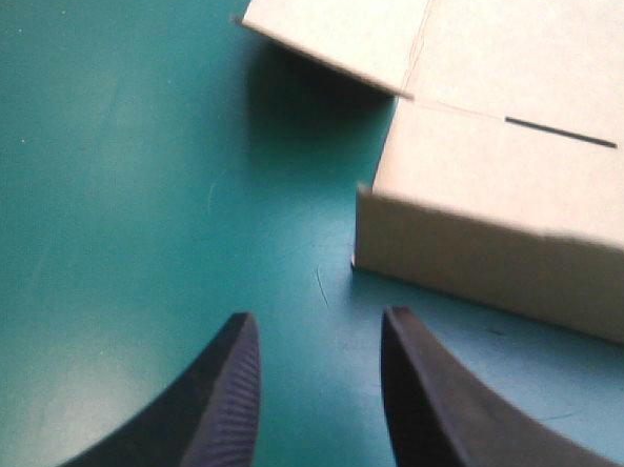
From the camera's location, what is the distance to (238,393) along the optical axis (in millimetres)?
95

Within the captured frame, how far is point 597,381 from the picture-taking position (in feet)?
0.786

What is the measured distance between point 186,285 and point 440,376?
19.1cm

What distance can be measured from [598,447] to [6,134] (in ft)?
1.094

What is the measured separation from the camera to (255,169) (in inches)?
10.99

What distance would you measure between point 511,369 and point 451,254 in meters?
0.068

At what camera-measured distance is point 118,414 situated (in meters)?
0.241

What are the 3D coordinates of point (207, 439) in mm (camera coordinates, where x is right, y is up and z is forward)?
(-14, -28, 73)

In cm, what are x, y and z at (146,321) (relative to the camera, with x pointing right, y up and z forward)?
(-7.9, -4.2, 25.4)

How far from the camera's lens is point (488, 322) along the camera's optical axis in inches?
9.83

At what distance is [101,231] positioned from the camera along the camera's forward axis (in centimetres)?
26.9

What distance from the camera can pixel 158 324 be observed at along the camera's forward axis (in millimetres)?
253

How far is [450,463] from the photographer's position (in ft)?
0.219

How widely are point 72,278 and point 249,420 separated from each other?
189 millimetres

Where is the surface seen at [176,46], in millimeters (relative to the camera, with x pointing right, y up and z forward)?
(-81, 111, 307)

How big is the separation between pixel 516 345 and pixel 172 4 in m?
0.275

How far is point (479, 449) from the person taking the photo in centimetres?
6.7

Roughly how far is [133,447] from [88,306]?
0.205m
